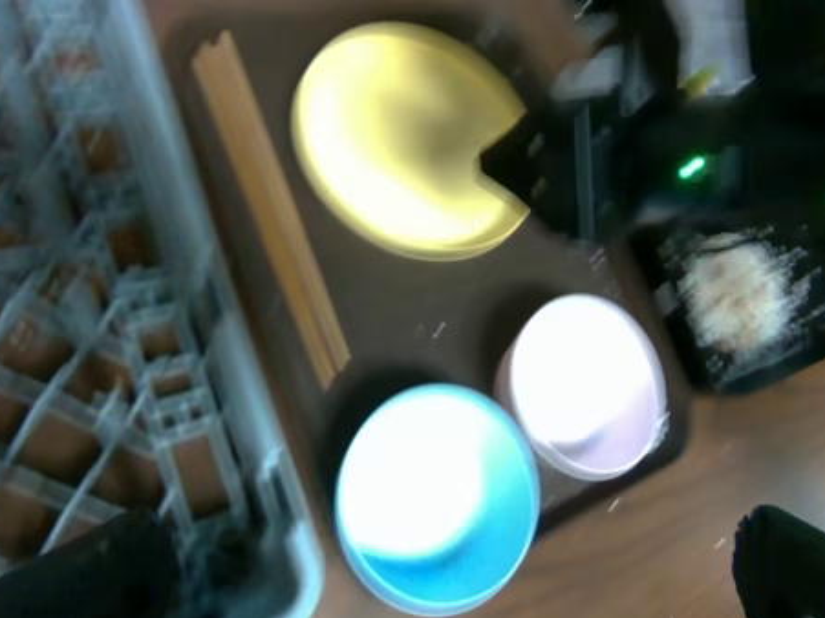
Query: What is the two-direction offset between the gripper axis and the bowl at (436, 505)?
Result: To center the bowl at (436, 505) on the tool axis, the gripper moves 0.7 cm to the left and 18.9 cm down.
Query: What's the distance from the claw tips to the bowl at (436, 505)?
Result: About 28.5 cm from the bowl at (436, 505).
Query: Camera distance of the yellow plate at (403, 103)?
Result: It's 44.9 cm away.
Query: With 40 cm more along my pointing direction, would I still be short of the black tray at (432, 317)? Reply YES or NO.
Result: NO
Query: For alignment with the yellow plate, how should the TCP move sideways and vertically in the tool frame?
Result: You'd go 3.4 cm to the left and 2.9 cm up.
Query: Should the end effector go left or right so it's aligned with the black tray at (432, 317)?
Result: Easy: left.
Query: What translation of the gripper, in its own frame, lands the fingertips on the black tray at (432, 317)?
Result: In the tool frame, the offset from the fingertips to the black tray at (432, 317) is 1.0 cm to the left, 10.1 cm down and 30.2 cm forward.
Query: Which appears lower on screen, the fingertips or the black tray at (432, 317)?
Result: In the picture, the fingertips appear lower than the black tray at (432, 317).
